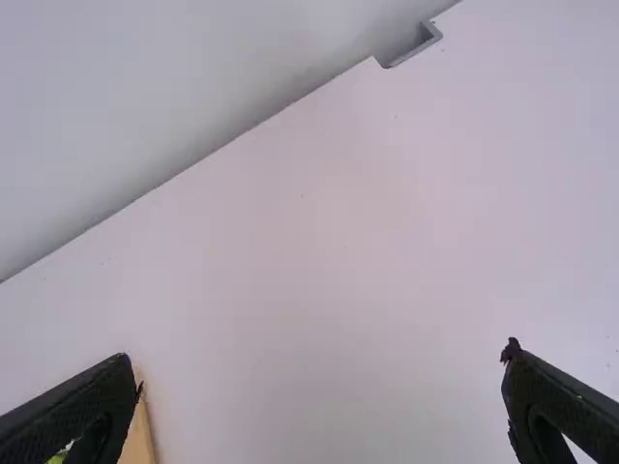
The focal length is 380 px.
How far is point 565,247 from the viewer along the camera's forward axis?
26.1cm

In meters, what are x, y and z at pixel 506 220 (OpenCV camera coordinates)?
(0.142, -0.011, 0.282)

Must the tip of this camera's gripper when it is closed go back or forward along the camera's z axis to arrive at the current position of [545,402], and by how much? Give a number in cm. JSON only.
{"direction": "back", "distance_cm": 1.8}

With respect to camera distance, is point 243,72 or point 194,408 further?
point 243,72

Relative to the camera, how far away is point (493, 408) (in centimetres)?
23.8

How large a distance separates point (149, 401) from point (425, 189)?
11.58 inches

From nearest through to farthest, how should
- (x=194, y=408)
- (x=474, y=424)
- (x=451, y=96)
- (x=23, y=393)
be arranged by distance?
(x=474, y=424)
(x=194, y=408)
(x=451, y=96)
(x=23, y=393)

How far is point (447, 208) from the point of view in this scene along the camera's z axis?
0.988ft

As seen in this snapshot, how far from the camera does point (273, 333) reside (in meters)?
0.307

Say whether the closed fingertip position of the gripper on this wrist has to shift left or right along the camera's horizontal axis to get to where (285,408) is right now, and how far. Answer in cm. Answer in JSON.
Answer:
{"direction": "left", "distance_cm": 2.4}

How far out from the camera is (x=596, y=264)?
251 millimetres

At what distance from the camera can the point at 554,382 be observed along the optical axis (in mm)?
75

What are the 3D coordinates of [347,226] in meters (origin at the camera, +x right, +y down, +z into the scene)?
(0.026, -0.008, 0.324)

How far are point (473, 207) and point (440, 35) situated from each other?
0.644ft

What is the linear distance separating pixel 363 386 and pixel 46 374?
317mm

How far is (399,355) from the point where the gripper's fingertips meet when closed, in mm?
191

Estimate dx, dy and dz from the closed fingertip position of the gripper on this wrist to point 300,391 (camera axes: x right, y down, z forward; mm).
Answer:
(-14, 82, 187)

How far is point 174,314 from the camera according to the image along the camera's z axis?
346 millimetres

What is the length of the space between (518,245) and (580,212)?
49mm

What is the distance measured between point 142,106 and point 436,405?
1.214ft

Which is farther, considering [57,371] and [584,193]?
[57,371]

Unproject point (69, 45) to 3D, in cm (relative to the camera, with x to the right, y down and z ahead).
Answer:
(-20.5, -15.6, 30.8)

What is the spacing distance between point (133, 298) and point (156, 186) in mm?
149

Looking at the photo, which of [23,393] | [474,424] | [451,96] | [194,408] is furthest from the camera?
[23,393]

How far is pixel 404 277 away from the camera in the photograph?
29.1 cm

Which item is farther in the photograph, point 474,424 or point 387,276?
point 387,276

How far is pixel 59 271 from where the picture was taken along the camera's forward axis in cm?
42.1
